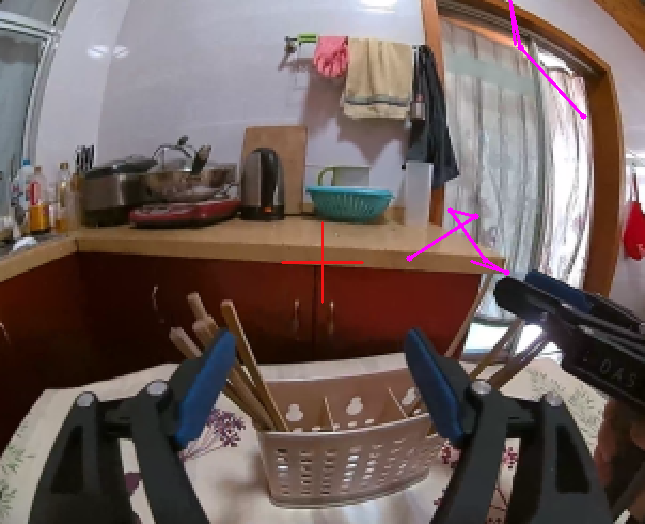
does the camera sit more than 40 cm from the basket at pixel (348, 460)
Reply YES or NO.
NO
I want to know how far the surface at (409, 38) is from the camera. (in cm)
84.4 cm
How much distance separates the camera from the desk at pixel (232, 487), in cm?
21.4 cm
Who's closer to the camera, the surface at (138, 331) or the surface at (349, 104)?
The surface at (138, 331)
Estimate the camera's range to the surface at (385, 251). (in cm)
51.6 cm
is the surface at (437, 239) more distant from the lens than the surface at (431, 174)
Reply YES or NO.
NO
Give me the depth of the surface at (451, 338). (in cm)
58.2 cm
